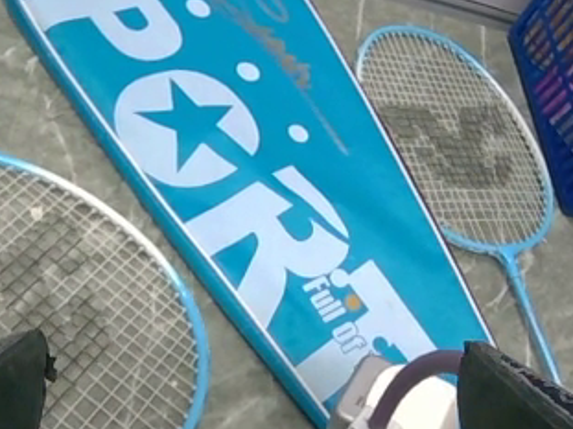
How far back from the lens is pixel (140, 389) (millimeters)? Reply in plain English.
In this image, the depth of pixel (140, 389) is roughly 418 mm.
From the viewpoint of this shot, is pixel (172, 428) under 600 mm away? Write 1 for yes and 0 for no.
1
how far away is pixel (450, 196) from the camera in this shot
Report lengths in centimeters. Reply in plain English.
Along the camera's viewing axis, pixel (450, 196) is 61.8 cm out.
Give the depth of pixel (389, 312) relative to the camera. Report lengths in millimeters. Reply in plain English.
From where the picture was taken, pixel (389, 312) is about 493 mm away.
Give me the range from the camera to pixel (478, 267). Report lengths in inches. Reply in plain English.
From the viewpoint of this photo, pixel (478, 267) is 23.3 in away.
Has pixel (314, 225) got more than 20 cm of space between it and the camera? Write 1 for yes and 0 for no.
1
